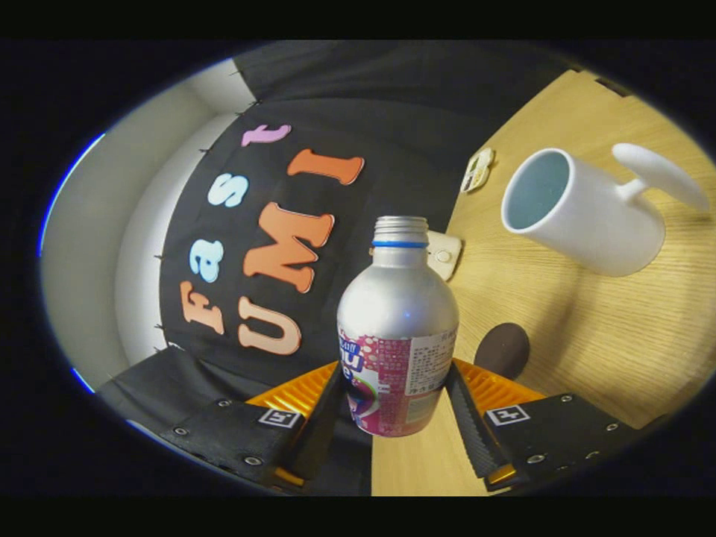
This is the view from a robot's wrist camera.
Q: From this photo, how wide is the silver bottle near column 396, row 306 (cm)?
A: ~5.8 centimeters.
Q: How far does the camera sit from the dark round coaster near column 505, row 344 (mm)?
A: ~244 millimeters.
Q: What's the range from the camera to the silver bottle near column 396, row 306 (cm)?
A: ~10.4 centimeters.
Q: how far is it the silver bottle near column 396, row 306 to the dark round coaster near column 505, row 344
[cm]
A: ~20.4 centimeters.
